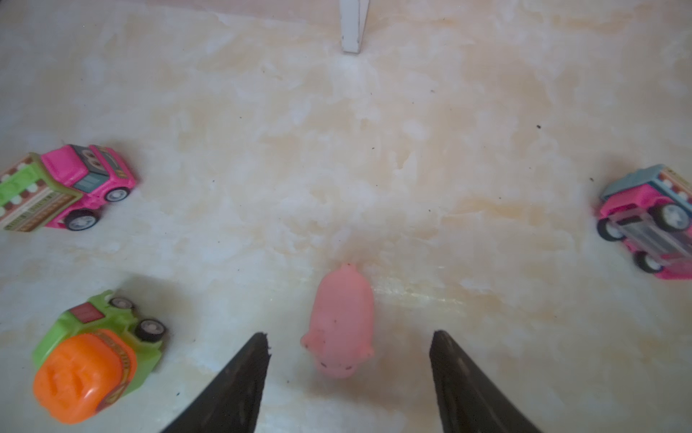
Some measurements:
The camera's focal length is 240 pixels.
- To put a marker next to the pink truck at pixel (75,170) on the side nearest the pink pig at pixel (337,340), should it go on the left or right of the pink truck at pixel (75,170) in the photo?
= right
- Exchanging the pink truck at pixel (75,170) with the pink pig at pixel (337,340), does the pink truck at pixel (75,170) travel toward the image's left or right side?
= right
